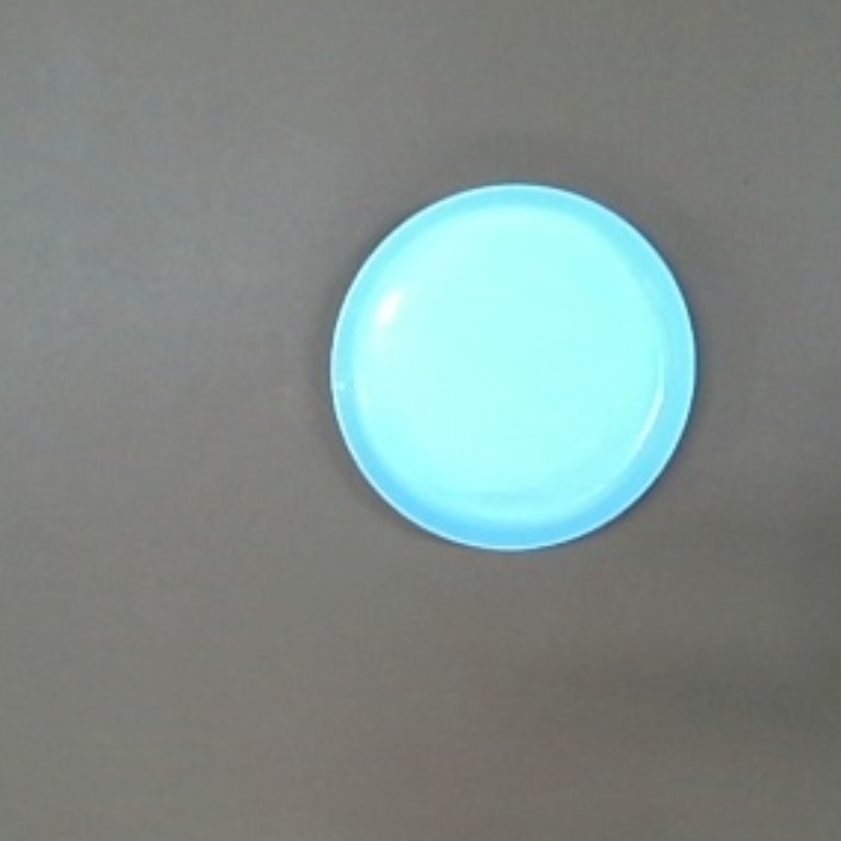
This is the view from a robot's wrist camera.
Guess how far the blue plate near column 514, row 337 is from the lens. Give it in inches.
23.5in

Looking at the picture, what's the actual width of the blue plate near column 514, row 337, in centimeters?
18.6cm

